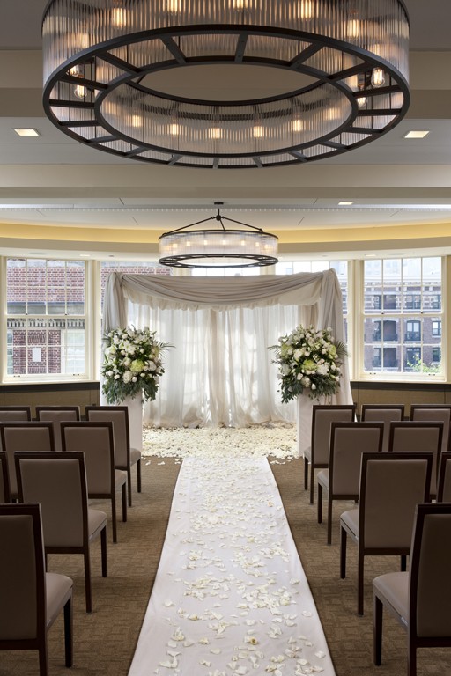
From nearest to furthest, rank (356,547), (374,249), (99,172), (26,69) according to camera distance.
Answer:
(26,69)
(356,547)
(99,172)
(374,249)

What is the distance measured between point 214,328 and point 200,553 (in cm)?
685

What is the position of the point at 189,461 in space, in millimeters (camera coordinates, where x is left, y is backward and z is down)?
(461, -8039, 1600)

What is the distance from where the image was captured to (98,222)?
9695 millimetres

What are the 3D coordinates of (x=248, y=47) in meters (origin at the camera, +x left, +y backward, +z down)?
(-0.08, -2.06, -0.96)

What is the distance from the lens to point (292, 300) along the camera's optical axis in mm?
9492

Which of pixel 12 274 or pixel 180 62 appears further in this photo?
pixel 12 274

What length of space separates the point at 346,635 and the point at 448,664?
0.54 m

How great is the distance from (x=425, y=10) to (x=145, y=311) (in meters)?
8.42

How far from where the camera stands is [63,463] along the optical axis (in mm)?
3650

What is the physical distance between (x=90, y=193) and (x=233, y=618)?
185 inches

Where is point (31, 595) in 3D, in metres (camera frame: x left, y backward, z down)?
(0.80, -2.55, 1.06)

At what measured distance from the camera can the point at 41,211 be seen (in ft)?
28.4

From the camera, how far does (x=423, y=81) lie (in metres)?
3.67

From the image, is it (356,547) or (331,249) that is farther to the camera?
(331,249)

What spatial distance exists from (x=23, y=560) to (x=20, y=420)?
387 cm

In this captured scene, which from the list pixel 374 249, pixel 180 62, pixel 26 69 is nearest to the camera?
pixel 180 62

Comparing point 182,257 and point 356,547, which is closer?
point 356,547

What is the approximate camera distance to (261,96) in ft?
12.9

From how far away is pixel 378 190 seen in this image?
669 centimetres

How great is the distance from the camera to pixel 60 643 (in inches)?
127

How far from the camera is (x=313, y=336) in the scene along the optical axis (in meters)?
8.41

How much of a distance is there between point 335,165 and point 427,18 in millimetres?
2959
